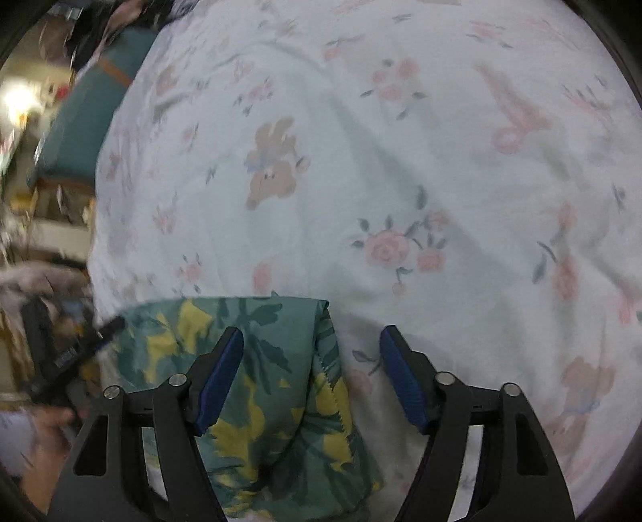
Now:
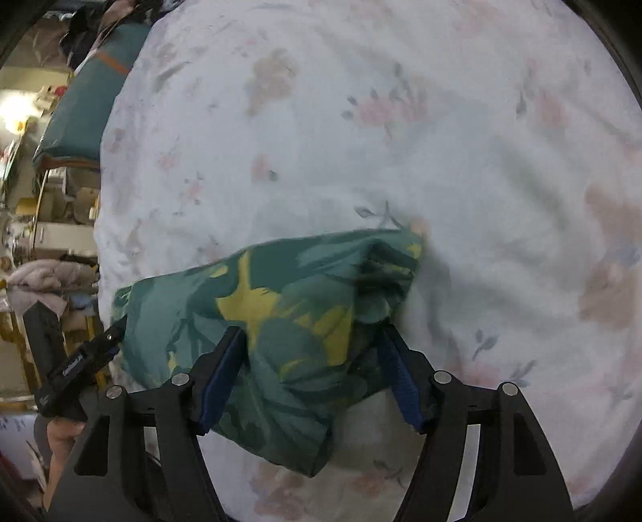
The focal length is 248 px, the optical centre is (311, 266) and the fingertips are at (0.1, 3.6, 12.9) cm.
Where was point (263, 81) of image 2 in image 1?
[266, 162]
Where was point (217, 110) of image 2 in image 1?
[215, 181]
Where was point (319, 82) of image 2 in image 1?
[329, 188]
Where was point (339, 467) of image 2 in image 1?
out of view
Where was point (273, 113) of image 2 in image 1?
[276, 215]
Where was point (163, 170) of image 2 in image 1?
[160, 231]
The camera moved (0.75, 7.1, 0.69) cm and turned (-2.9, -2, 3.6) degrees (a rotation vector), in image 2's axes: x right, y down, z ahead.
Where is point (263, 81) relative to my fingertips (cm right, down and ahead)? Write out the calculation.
In image 1: (266, 162)
Lens distortion: too large to triangulate
Estimated depth ≈ 16.3 cm
Right of the camera ≈ -4.1 cm
Down from the camera ≈ -15.6 cm
From the fingertips = (right, down, depth) − fingertips = (-4.1, -15.6, 16.3) − (0.1, 3.6, 12.9) = (-4.2, -19.2, 3.4) cm
Between the fingers? no
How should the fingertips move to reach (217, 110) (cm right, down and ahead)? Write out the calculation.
In image 1: (215, 181)
Lens distortion: too large to triangulate
Estimated depth ≈ 19.2 cm
Right of the camera ≈ -9.1 cm
Down from the camera ≈ -15.2 cm
From the fingertips = (right, down, depth) − fingertips = (-9.1, -15.2, 19.2) − (0.1, 3.6, 12.9) = (-9.2, -18.8, 6.3) cm
Between the fingers? no
